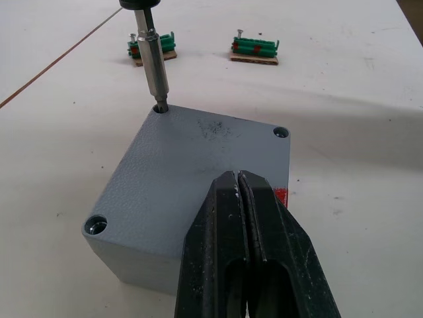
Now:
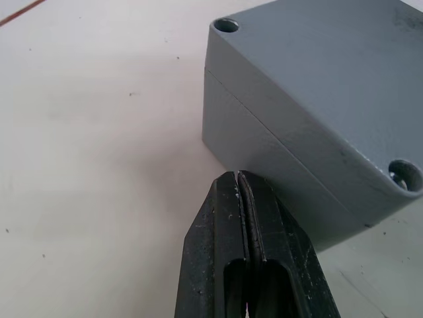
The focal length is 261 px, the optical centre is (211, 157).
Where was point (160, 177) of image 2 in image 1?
[84, 297]
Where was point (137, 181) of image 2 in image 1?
[62, 306]
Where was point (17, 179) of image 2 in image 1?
out of view
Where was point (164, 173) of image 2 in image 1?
[88, 292]
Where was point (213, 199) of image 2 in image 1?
on the gripper
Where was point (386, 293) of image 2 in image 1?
out of view
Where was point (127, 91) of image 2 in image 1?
[55, 212]
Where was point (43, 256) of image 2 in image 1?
out of view
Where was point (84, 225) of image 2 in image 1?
out of view
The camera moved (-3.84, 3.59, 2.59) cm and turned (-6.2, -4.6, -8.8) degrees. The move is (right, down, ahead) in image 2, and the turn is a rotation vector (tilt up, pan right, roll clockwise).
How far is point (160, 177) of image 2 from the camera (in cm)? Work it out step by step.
In image 1: (84, 297)
Lens distortion: small
With the camera's turn undone = (84, 297) rotated by (6.2, 4.6, 8.8) degrees = (98, 241)
Disparity in y = 241 − 177 = 64 px
Pixels from centre = 241 − 157 = 84 px
Depth = (focal length × move down − pixels from centre × move ahead) ÷ disparity = (261 × 3.59 − 84 × 2.59) ÷ 64 = (936.99 − 217.56) ÷ 64 = 719.43 ÷ 64 = 11.2 cm
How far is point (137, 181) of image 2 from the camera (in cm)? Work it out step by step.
In image 1: (62, 306)
Lens distortion: small
With the camera's turn undone = (62, 306) rotated by (6.2, 4.6, 8.8) degrees = (78, 245)
Disparity in y = 245 − 181 = 64 px
Pixels from centre = 245 − 157 = 88 px
Depth = (focal length × move down − pixels from centre × move ahead) ÷ disparity = (261 × 3.59 − 88 × 2.59) ÷ 64 = (936.99 − 227.92) ÷ 64 = 709.07 ÷ 64 = 11.1 cm
